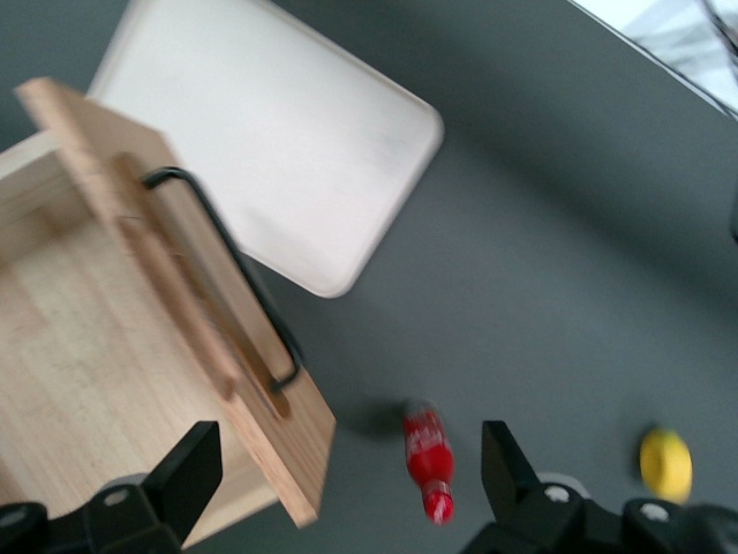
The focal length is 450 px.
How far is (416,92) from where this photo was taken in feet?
1.74

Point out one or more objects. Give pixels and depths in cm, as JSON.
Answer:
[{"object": "drawer", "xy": [104, 346], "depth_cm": 34.4}]

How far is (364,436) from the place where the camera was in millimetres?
600

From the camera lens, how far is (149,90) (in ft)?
1.74

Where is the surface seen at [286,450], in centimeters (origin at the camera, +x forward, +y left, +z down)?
(27.1, 5.4, 10.6)

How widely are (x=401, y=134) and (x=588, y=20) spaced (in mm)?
255

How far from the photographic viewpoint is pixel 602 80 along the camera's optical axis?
0.53 m

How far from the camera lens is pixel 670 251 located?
56.0 centimetres

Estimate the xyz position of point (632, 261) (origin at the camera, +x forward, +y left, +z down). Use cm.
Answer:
(56.2, -32.9, -2.0)

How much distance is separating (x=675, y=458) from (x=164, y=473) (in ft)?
2.12

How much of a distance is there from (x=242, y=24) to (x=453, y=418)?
0.56 m

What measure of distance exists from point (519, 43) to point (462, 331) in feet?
1.17

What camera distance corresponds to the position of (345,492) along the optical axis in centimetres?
61.3

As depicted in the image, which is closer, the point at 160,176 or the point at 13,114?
the point at 160,176

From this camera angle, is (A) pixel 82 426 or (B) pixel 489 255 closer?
(A) pixel 82 426

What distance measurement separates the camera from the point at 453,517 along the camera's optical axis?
62.0cm

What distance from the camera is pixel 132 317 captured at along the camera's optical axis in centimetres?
34.1

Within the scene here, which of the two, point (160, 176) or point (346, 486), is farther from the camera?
point (346, 486)
